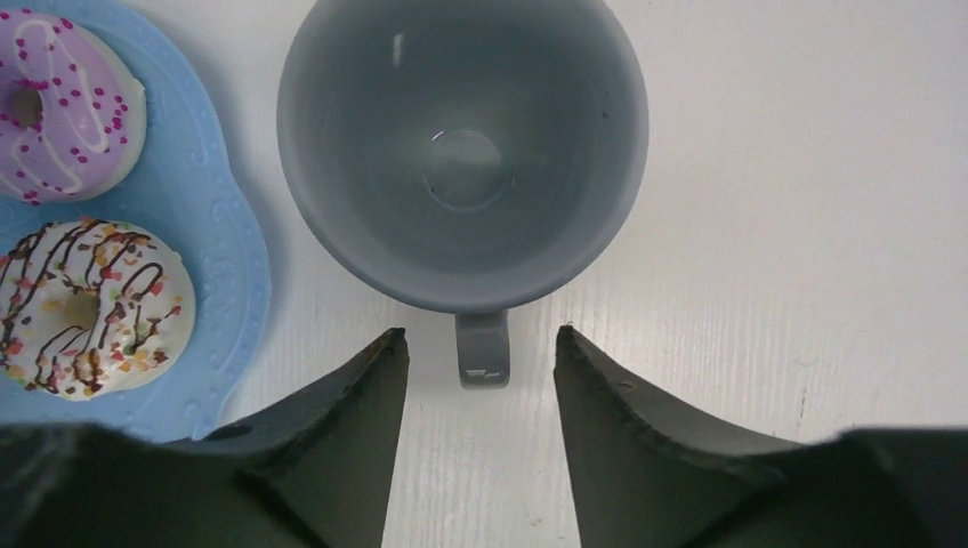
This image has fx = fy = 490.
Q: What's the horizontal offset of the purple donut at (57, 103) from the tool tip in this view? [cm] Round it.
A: 15 cm left.
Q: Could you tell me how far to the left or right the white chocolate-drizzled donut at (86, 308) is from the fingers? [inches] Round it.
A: 6 in left.
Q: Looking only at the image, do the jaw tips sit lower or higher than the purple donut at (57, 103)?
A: Lower.
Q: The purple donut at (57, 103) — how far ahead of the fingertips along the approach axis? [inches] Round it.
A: Approx. 3 in.
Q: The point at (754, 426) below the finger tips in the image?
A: Yes.
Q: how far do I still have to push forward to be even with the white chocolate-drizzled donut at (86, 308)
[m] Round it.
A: Approx. 0.03 m.
